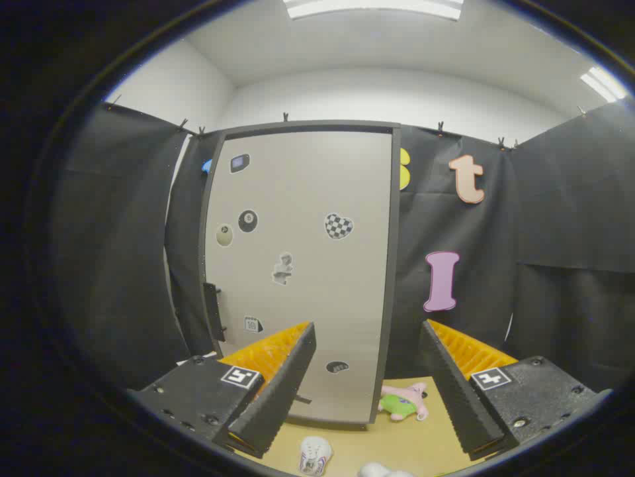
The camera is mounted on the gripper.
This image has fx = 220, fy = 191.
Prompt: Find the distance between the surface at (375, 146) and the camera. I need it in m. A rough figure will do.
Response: approximately 0.36 m

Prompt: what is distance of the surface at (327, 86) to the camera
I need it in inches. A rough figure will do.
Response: approximately 44 in

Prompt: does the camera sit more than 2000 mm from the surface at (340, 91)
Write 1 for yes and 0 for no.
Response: 0

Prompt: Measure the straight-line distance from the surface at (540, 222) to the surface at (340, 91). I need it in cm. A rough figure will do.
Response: approximately 140 cm

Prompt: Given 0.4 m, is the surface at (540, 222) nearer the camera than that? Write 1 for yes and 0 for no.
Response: 0

